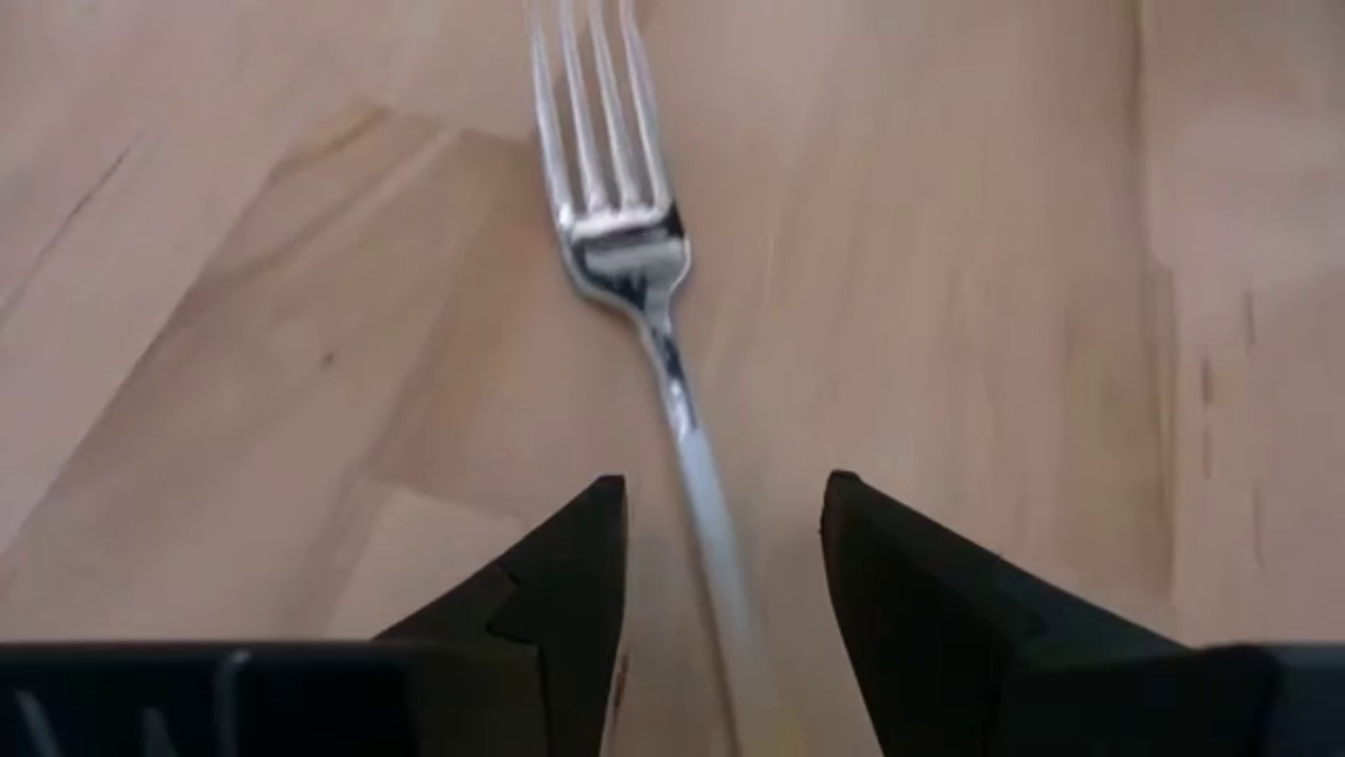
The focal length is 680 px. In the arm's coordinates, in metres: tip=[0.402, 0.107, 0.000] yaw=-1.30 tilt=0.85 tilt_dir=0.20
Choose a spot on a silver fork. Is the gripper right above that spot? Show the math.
Silver fork: at (629, 251)
Going straight down, the gripper lands at: (728, 512)
Offset right in the image ≈ -0.019 m
Offset up in the image ≈ 0.051 m
Image right, in the arm's axes = (cos(yaw), sin(yaw)) = (cos(-1.30), sin(-1.30)) = (0.267, -0.964)
Image up, in the arm's axes = (-sin(yaw), cos(yaw)) = (0.964, 0.267)
Move = offset right × image right + offset up × image up = -0.019 × (0.267, -0.964) + 0.051 × (0.964, 0.267) = (0.044, 0.032) m
Goal = tip + move = (0.402, 0.107) + (0.044, 0.032) = (0.446, 0.139) m
Distance to move = √(0.044² + 0.032²) = 0.054 m
Lined up (within 0.02 m)? 0.054 ≥ 0.02, so no
